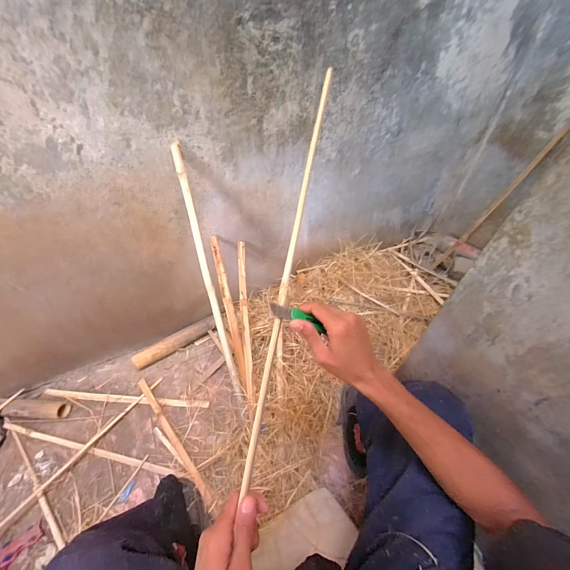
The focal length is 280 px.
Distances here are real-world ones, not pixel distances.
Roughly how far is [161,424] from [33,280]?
585mm

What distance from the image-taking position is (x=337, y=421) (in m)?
0.929

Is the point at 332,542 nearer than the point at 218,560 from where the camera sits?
No

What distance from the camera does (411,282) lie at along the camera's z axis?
1.218 metres

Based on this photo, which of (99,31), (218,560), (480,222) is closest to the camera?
(218,560)

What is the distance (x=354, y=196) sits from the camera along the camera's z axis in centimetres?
107.2

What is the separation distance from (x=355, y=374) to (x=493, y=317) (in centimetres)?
30.2

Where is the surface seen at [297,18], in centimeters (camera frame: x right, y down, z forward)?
(2.8, -59.5, 62.6)

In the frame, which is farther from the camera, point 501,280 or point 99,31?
point 99,31

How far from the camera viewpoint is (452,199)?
4.502 ft

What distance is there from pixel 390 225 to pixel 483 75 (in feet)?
1.933

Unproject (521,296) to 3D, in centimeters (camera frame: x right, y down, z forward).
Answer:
(37.2, 1.9, 44.1)

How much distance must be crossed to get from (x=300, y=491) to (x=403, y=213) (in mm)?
1141

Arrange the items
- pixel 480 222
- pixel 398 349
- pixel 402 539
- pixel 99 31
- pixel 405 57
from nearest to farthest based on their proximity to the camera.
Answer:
pixel 402 539 → pixel 99 31 → pixel 405 57 → pixel 398 349 → pixel 480 222

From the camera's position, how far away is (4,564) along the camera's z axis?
2.391 ft

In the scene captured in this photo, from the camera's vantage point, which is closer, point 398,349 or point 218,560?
point 218,560

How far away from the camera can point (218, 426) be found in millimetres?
930

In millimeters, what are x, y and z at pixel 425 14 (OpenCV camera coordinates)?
(374, -719, 746)

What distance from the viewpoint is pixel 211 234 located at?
36.07 inches

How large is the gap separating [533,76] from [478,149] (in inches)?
10.51

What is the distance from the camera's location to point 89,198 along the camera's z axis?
2.259 feet

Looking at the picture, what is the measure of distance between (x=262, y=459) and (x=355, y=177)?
3.142ft

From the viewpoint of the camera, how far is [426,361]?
27.48 inches
